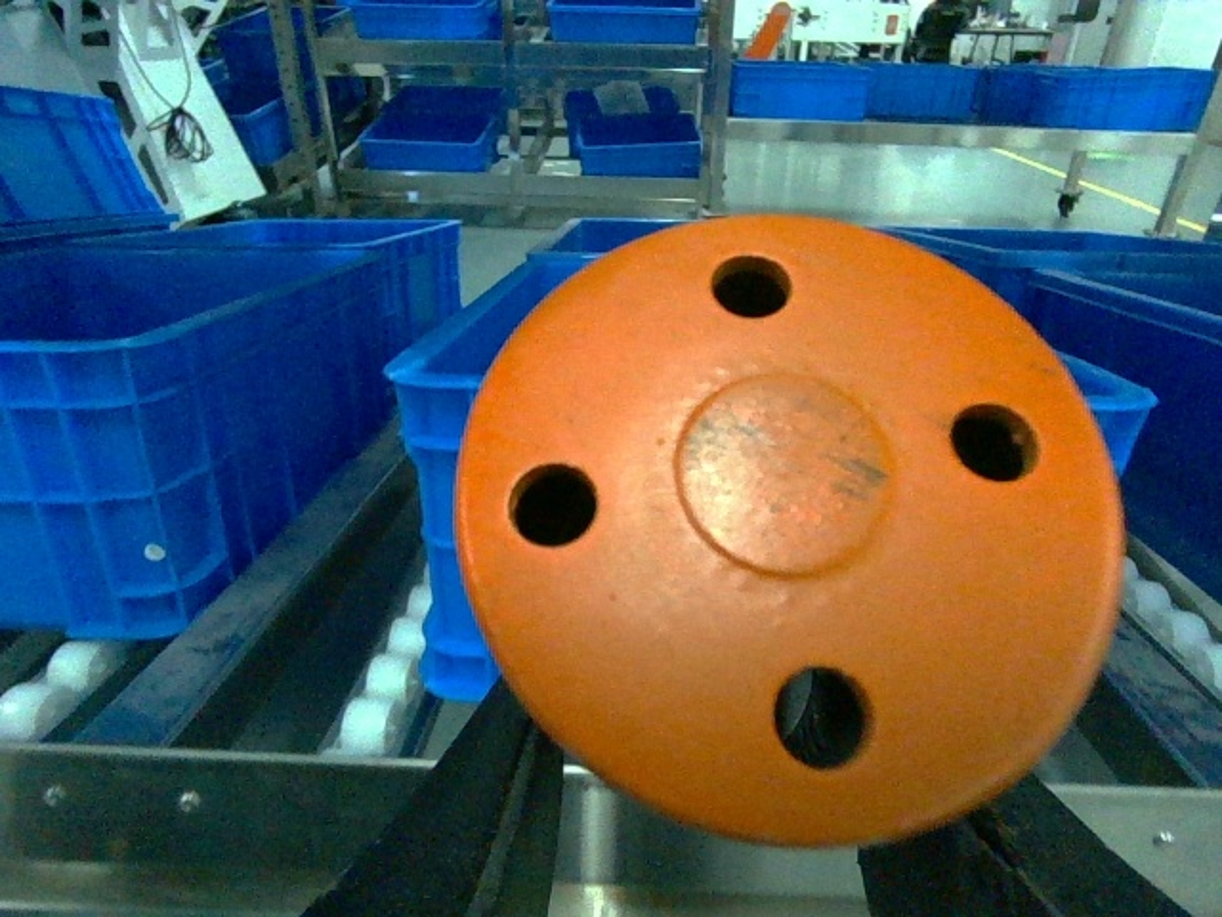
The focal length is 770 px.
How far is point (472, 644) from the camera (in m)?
0.364
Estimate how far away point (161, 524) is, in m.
0.389
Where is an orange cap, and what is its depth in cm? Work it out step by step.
Position in the image: (787, 526)
Endpoints: (789, 218), (789, 843)
Size in the image = 843 - 218 = 625 px
Actual size ≈ 6.2 cm
Distance from the camera = focal length × actual size / size in the image = 770 × 6.2 / 625 = 7.6 cm
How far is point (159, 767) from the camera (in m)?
0.314
